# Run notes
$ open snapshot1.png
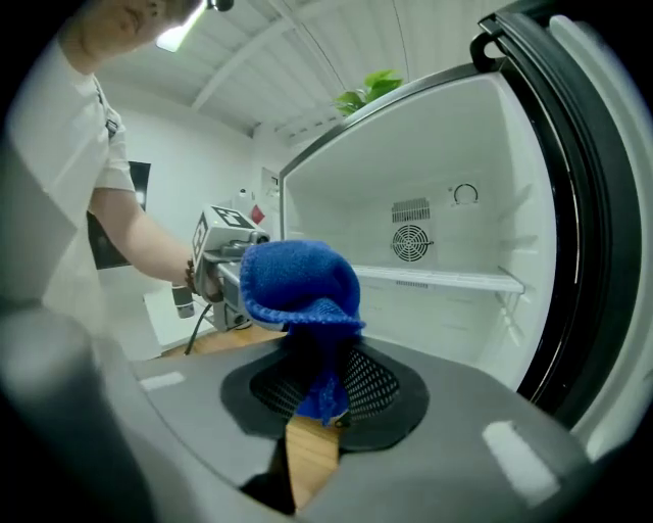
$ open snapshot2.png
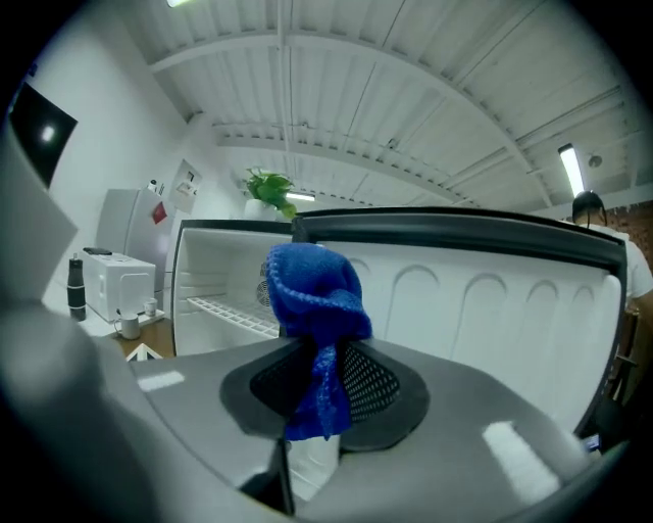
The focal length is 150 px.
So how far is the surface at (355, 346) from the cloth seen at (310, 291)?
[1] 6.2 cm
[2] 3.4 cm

2

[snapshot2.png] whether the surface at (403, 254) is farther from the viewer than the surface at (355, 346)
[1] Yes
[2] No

1

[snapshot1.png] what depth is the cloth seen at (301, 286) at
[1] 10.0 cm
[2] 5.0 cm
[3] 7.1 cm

3

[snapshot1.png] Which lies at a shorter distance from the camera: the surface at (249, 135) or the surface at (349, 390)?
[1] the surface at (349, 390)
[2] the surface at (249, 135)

1

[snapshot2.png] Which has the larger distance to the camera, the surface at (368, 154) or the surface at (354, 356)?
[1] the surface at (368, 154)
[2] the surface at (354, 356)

1

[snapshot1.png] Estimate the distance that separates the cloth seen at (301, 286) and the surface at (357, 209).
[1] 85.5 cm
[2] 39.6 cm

2

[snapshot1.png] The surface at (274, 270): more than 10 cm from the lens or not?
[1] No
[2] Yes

1

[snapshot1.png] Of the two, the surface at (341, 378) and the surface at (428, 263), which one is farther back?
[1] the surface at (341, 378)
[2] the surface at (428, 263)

2

